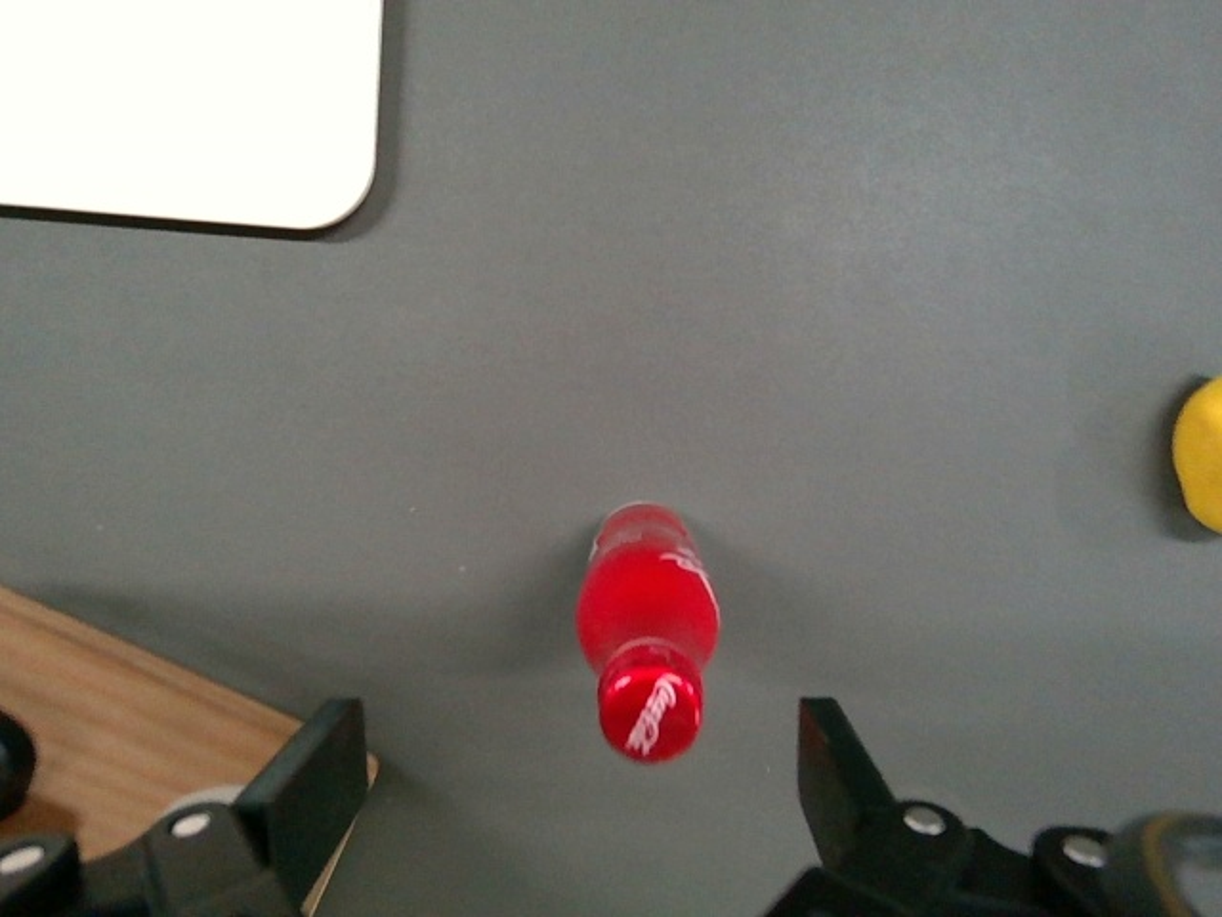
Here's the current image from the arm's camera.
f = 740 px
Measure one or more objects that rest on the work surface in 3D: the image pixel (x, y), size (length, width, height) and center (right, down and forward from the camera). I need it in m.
red bottle: [648, 618], [0.045, 0.037, 0.187], [0.012, 0.047, 0.276] m

